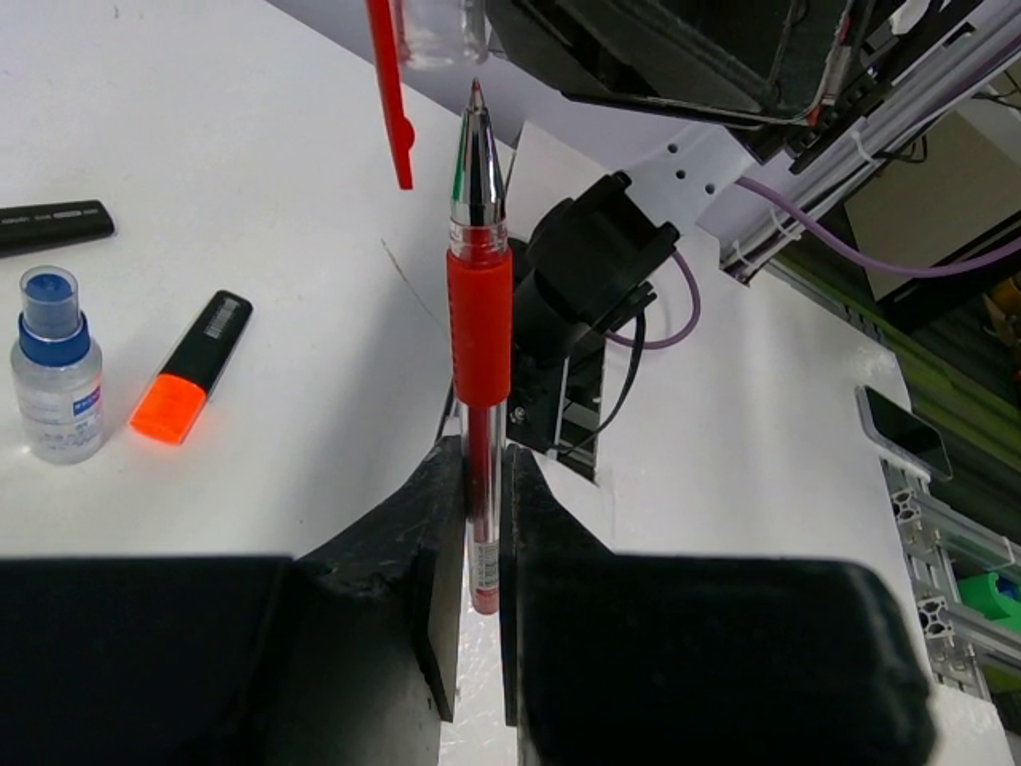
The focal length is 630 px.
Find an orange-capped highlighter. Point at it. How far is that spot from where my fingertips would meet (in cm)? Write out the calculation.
Where the fingertips would meet: pixel (485, 458), depth: about 14.9 cm
Orange-capped highlighter: pixel (171, 406), depth: about 33.3 cm
Forward = object depth - fingertip depth = 33.3 - 14.9 = 18.4 cm
Right of the fingertips: about -17.6 cm
Down from the fingertips: about -0.7 cm
Distance = sqrt(forward^2 + right^2 + down^2) = sqrt(18.4^2 + (-17.6)^2 + (-0.7)^2) = 25.5 cm
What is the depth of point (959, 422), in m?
2.909
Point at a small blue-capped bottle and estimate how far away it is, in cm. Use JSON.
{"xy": [55, 355], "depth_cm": 23.9}
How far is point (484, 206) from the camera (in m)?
0.091
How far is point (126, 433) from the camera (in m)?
0.330
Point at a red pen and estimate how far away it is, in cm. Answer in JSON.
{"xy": [480, 267], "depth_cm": 9.5}
